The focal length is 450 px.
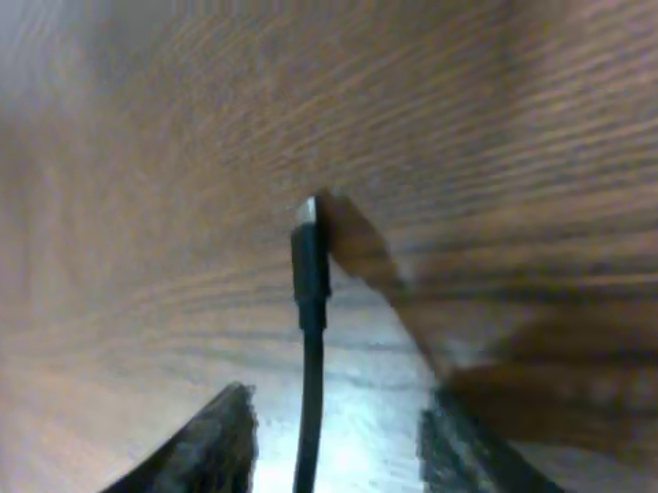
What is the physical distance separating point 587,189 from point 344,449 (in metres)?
0.09

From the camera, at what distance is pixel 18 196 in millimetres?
317

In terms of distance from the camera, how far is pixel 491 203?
0.08 meters

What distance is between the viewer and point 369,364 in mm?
110

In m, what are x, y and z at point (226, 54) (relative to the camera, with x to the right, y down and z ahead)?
(-0.029, -0.055, 0.128)

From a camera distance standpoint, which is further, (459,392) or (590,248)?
(459,392)

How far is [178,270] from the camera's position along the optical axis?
17.1cm

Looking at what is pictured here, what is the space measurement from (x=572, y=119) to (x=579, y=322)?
1.33 inches

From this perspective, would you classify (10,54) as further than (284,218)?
Yes

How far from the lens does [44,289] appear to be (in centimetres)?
31.1

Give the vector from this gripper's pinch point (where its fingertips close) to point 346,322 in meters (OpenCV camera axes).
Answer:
(0.002, -0.015, 0.018)

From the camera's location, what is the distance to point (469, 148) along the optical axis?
8.3 cm

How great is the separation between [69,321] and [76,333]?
1.3 centimetres

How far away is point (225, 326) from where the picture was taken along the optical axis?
154 millimetres

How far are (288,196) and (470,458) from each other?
0.08m

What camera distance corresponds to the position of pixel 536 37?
0.234 feet

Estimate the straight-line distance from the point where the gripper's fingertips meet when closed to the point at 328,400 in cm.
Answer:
2.9

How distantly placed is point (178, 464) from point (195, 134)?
0.11 meters

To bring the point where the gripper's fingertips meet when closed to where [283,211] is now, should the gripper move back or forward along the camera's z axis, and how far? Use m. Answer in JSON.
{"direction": "forward", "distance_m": 0.028}

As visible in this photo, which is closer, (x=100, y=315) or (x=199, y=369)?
(x=199, y=369)

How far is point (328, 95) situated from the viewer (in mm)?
104

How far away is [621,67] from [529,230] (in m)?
0.03

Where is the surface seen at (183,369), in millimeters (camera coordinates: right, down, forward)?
(-59, 50, 183)

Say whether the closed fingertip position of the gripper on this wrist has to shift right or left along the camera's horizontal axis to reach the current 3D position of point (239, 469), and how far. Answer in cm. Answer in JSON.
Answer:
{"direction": "left", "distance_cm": 2.0}

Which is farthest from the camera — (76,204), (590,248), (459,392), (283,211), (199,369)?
(76,204)

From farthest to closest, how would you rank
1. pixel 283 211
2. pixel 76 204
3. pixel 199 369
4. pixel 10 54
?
pixel 10 54 > pixel 76 204 > pixel 199 369 > pixel 283 211

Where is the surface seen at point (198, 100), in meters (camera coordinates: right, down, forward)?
(-0.041, -0.046, 0.142)
